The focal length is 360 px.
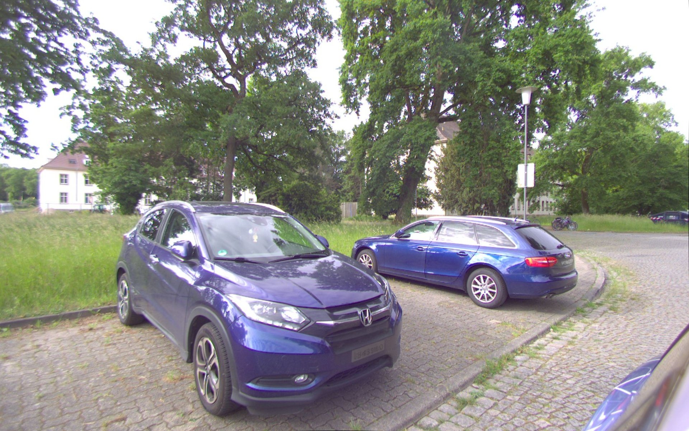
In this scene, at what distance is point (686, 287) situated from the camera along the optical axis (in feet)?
23.9

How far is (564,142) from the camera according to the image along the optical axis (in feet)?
154

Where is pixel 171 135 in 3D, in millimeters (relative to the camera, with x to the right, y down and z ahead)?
(-9273, -4037, 19640)

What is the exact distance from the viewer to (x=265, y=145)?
26.6 m

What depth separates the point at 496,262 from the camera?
5.73 meters

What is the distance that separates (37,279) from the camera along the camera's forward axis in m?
5.33

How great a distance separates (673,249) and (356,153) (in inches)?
790

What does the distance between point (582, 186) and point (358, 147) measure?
33.1 metres

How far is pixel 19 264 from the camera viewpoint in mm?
5327

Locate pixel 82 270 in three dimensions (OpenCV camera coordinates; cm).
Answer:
(-422, 93, 584)

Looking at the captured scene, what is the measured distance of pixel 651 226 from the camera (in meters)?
29.0

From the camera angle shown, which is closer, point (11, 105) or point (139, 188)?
point (11, 105)

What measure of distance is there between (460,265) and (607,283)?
3.86 metres

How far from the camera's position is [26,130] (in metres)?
21.2

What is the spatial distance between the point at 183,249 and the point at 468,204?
1653 inches

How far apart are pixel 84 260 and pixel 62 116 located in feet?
156

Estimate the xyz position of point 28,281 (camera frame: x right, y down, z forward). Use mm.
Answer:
(-4421, 958, 5054)

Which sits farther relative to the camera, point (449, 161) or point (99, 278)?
point (449, 161)

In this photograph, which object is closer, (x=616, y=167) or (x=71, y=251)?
(x=71, y=251)

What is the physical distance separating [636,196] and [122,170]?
7270 centimetres

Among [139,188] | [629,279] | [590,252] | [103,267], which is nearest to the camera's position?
[103,267]

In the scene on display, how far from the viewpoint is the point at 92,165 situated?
46171mm

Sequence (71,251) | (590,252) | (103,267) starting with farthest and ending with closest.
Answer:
(590,252), (71,251), (103,267)
